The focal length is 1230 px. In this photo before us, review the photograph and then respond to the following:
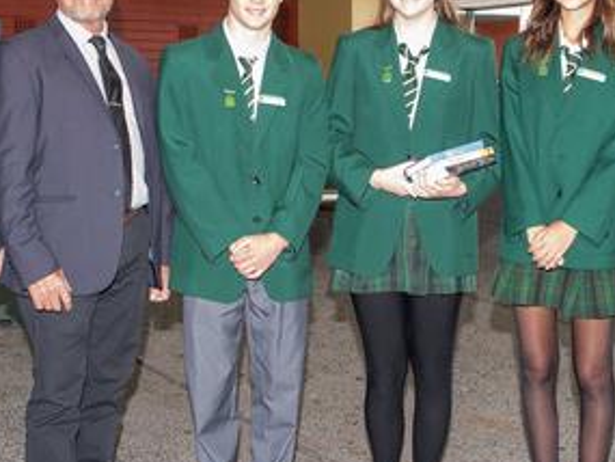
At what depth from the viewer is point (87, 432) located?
141 inches

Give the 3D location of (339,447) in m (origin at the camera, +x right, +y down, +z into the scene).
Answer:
(0.13, 0.84, 4.75)

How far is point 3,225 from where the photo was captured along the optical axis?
10.5 ft

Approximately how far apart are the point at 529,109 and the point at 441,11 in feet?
1.23

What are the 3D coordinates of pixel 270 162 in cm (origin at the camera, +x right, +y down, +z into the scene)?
(-10, -19, 339)

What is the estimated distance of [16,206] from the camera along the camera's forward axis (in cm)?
317

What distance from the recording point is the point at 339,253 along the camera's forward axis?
11.4ft

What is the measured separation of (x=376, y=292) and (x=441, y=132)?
18.7 inches

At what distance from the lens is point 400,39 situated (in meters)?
3.43

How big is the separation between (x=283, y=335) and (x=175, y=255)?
0.38 m

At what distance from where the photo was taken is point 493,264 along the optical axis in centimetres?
964

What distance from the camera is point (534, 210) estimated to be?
131 inches

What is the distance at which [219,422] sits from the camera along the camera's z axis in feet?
11.5

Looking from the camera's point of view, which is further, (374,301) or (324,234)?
(324,234)

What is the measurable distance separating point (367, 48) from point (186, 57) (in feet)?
1.65

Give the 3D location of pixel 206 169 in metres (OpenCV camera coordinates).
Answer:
(-0.28, -0.17, 3.36)

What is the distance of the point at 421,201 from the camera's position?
341 centimetres

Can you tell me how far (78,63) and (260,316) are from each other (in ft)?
2.82

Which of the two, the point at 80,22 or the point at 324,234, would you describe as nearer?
the point at 80,22

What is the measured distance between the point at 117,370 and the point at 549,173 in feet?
4.38
